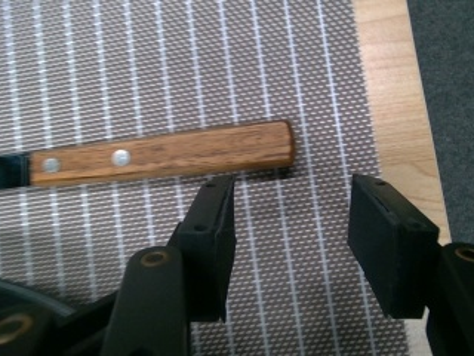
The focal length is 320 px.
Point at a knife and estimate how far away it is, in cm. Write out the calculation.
Position in the image: (254, 146)
Endpoints: (121, 141), (125, 180)
Apparent size = sqrt((125 - 121)^2 + (180 - 141)^2) = 39 px
Real size ≈ 1.4 cm
Depth = focal length * real size / apparent size = 320 * 1.4 / 39 = 11.5 cm
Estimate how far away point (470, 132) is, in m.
0.79
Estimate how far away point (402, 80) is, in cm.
12.3
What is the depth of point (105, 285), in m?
0.12
